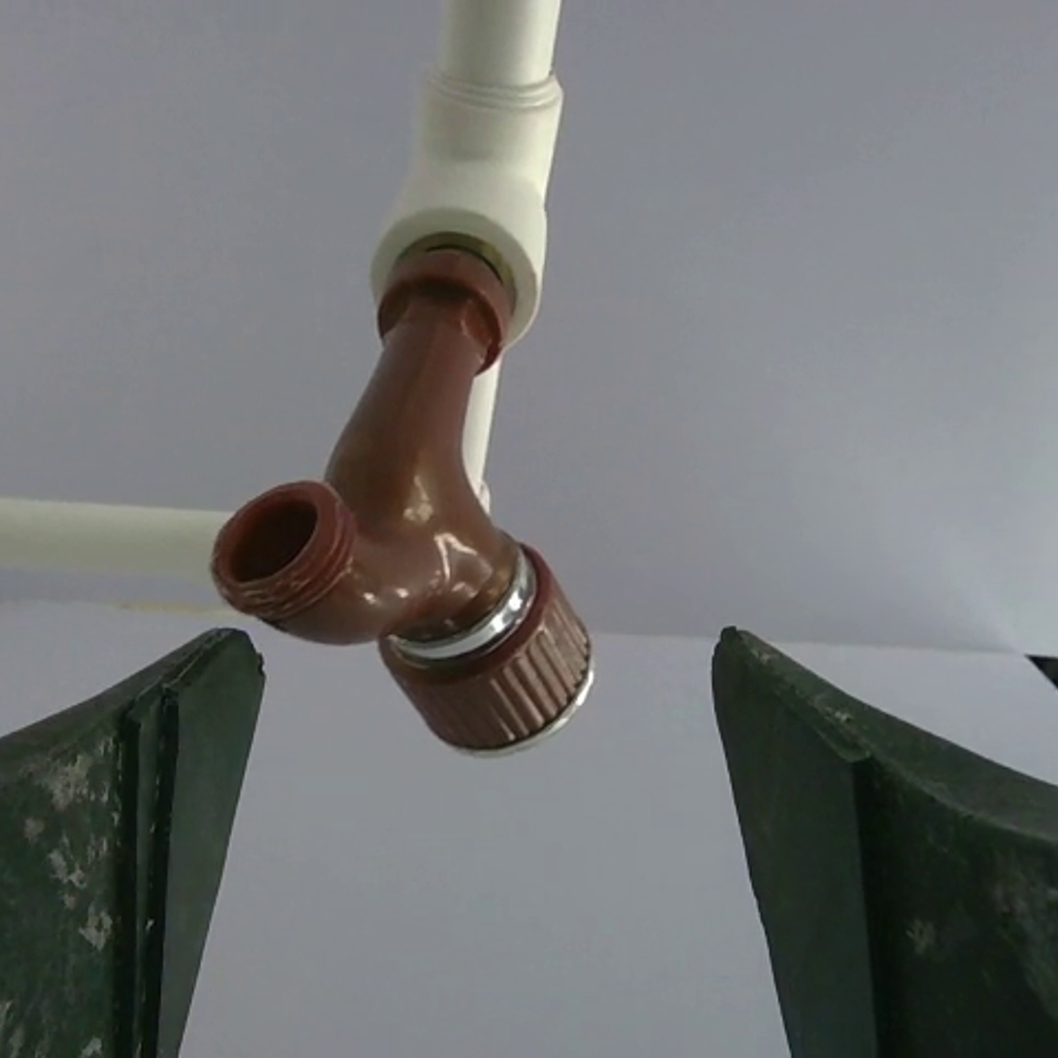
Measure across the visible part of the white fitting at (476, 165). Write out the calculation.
Physical span ~ 2.9 cm
Opposite edges: (414, 158), (547, 173)
Span in pixels = sqrt((547 - 414)**2 + (173 - 158)**2) = 134 px
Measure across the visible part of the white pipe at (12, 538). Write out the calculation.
Physical span ~ 2.3 cm
Opposite edges: (11, 564), (15, 498)
Span in pixels = sqrt((15 - 11)**2 + (564 - 498)**2) = 66 px
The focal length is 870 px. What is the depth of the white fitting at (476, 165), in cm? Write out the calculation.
Depth = focal length * physical span / span in pixels = 870 * 2.9 / 134 = 18.8 cm
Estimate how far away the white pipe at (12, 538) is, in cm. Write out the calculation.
Depth = focal length * physical span / span in pixels = 870 * 2.3 / 66 = 30.3 cm
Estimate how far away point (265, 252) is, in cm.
56.0
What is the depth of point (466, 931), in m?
0.511
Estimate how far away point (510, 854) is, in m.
0.558
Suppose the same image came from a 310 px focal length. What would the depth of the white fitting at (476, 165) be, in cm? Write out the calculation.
Depth = focal length * physical span / span in pixels = 310 * 2.9 / 134 = 6.7 cm
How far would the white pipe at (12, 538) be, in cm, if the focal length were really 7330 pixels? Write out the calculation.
Depth = focal length * physical span / span in pixels = 7330 * 2.3 / 66 = 255.4 cm
